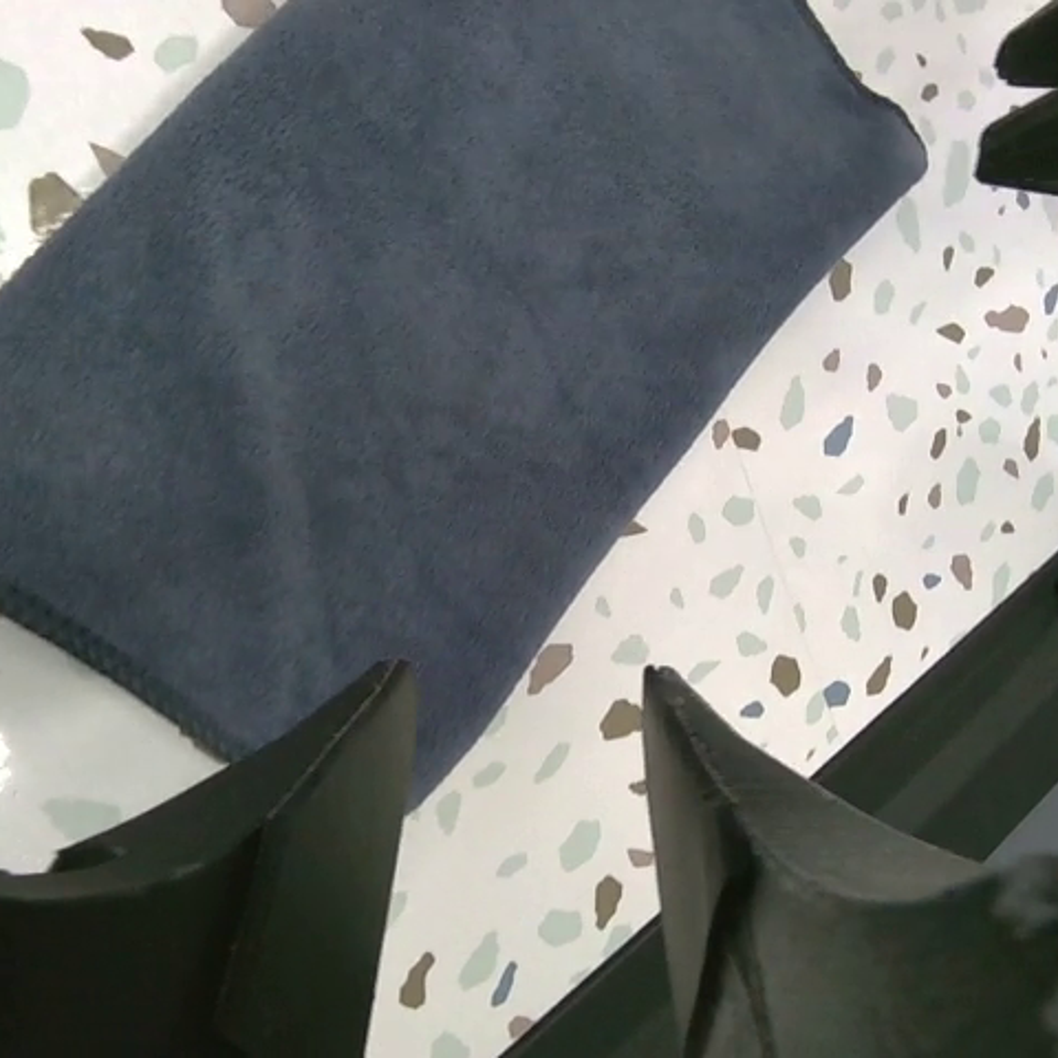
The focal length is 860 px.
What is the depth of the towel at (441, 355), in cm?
24.4
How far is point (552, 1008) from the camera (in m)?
0.310
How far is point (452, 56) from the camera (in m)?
0.243
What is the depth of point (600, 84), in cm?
26.7
